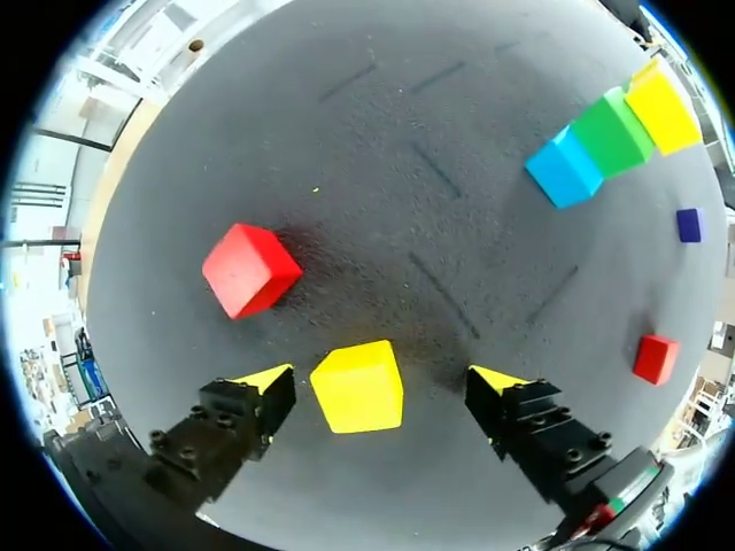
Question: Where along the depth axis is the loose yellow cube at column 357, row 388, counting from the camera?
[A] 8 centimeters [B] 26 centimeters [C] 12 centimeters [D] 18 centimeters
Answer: A

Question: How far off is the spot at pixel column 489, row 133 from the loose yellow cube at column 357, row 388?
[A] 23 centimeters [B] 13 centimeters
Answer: B

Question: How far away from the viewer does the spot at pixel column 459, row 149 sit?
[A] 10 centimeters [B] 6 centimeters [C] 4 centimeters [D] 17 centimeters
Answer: A

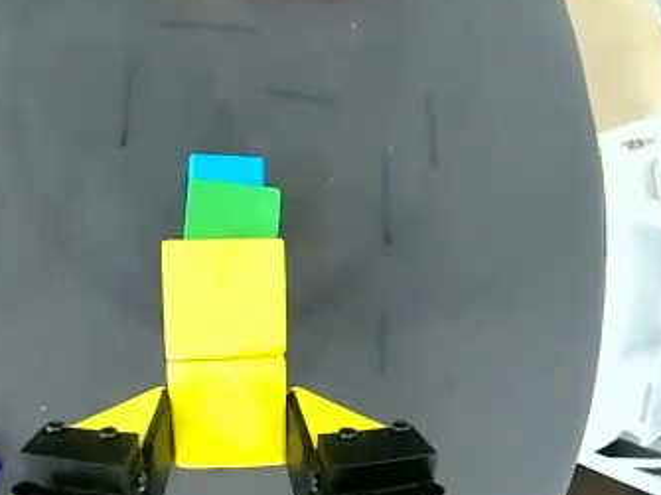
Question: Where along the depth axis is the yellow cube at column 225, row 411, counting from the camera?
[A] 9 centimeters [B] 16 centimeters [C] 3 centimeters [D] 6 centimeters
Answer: A

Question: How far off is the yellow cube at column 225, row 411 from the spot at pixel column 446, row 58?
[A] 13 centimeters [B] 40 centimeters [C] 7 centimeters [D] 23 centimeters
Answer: D

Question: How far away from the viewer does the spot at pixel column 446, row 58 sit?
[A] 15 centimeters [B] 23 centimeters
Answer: B

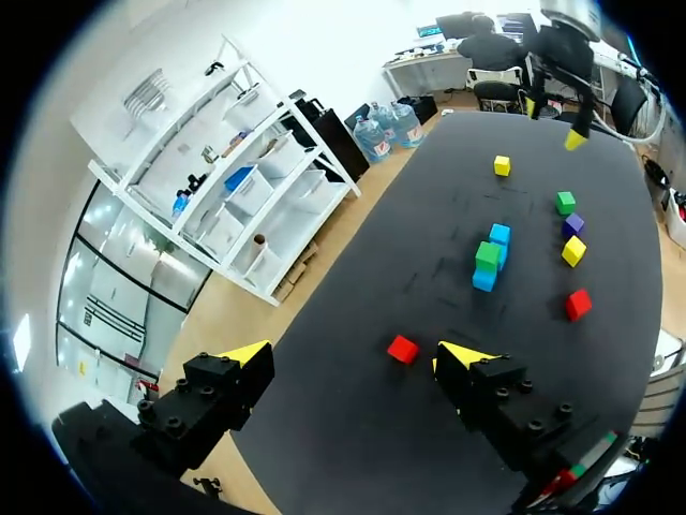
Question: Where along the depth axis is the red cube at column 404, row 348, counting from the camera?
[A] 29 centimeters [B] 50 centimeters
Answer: A

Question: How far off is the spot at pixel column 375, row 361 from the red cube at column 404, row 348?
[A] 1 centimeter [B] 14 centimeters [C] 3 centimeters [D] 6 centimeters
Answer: D

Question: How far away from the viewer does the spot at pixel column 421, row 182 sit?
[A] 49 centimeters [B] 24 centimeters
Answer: A

